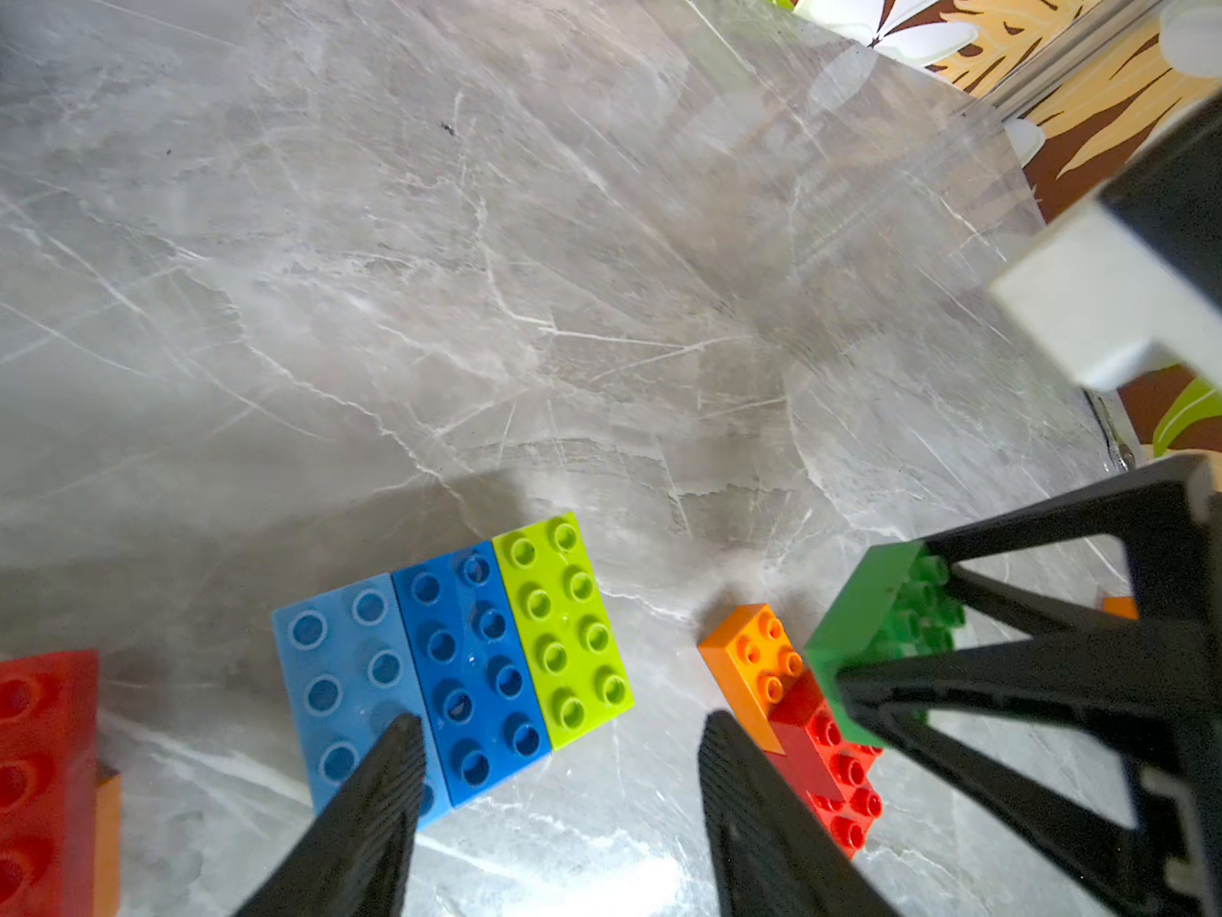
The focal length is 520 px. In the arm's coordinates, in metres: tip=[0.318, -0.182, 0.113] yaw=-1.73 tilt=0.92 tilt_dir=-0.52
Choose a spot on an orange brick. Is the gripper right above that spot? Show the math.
Orange brick: pixel (751, 656)
Where the gripper would land: (473, 715)
Gap right in the image ≈ 0.127 m
Gap up in the image ≈ 0.015 m
Image right, in the arm's axes = (cos(yaw), sin(yaw)) = (cos(-1.73), sin(-1.73)) = (-0.159, -0.987)
Image up, in the arm's axes = (-sin(yaw), cos(yaw)) = (0.987, -0.159)
Move = gap right × image right + gap up × image up = 0.127 × (-0.159, -0.987) + 0.015 × (0.987, -0.159) = (-0.005, -0.128) m
Goal = tip + move = (0.318, -0.182) + (-0.005, -0.128) = (0.313, -0.310) m
Length of the move = √((-0.005)² + (-0.128)²) = 0.128 m
Lined up (within 0.02 m)? 0.128 ≥ 0.02, so no
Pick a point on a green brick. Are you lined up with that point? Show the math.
Green brick: pixel (567, 637)
Where the gripper would land: (473, 715)
Gap right in the image ≈ 0.031 m
Gap up in the image ≈ 0.021 m
Image right, in the arm's axes = (cos(yaw), sin(yaw)) = (cos(-1.73), sin(-1.73)) = (-0.159, -0.987)
Image up, in the arm's axes = (-sin(yaw), cos(yaw)) = (0.987, -0.159)
Move = gap right × image right + gap up × image up = 0.031 × (-0.159, -0.987) + 0.021 × (0.987, -0.159) = (0.016, -0.034) m
Goal = tip + move = (0.318, -0.182) + (0.016, -0.034) = (0.334, -0.216) m
Length of the move = √(0.016² + (-0.034)²) = 0.038 m
Lined up (within 0.02 m)? 0.038 ≥ 0.02, so no
